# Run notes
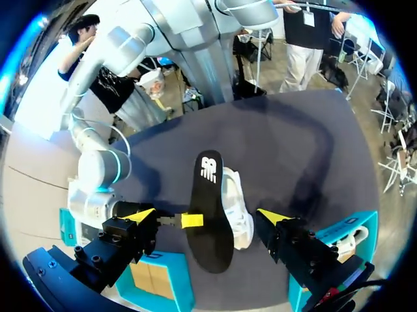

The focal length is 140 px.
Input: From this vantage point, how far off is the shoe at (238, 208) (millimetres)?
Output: 328
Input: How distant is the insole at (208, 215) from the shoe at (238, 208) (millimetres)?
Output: 120
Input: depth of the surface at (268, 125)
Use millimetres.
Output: 528
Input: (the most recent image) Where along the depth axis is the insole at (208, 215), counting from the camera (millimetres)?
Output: 237
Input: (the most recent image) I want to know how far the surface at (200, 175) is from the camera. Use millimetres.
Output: 271
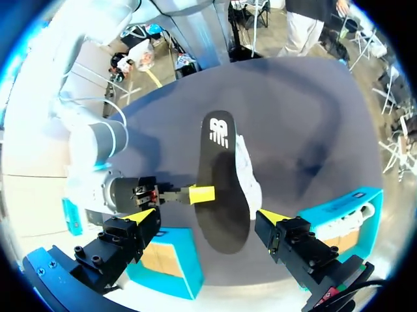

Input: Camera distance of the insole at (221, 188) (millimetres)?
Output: 210
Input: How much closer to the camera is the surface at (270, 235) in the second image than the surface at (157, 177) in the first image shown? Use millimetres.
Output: 533
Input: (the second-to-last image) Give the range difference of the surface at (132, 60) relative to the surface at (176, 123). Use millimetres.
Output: -394
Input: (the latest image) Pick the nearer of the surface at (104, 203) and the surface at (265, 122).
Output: surface at (104, 203)
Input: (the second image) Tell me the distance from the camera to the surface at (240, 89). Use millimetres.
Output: 474
